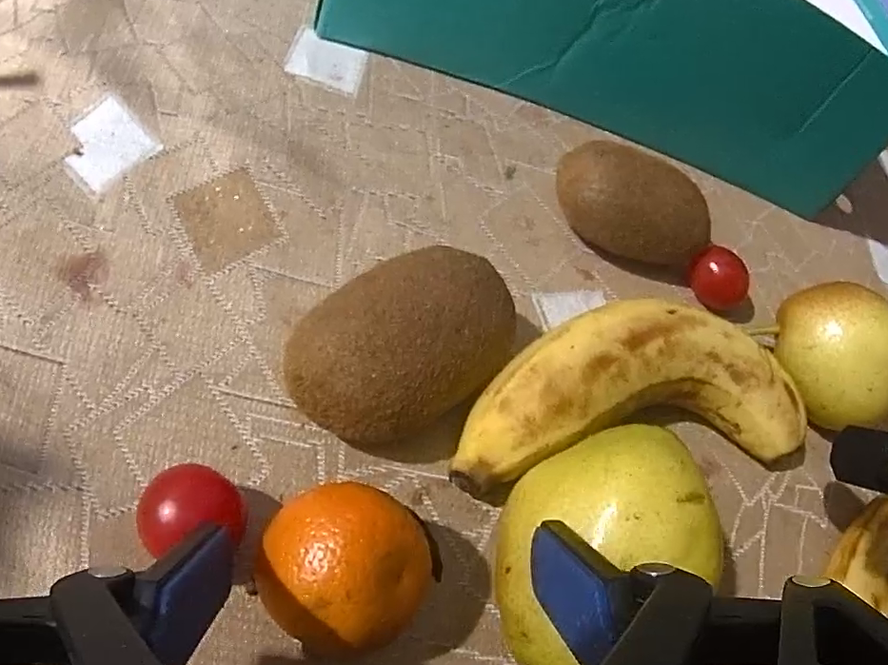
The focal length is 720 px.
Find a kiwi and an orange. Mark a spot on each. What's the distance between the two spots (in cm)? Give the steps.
Kiwi: at (412, 335), depth ≈ 19.3 cm
Orange: at (343, 562), depth ≈ 15.8 cm
Offset across the image ≈ 5.6 cm
Depth offset = 19.3 - 15.8 = 3.5 cm
Straight-line distance = √(offset across the image² + depth offset²) = √(5.6² + 3.5²) = 6.6 cm
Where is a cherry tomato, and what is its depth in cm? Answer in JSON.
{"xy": [189, 494], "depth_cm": 17.0}
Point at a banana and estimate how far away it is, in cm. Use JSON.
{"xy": [623, 357], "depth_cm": 21.2}
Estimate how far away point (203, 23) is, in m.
0.28
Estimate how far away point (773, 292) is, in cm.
30.2
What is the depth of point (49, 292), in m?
0.21
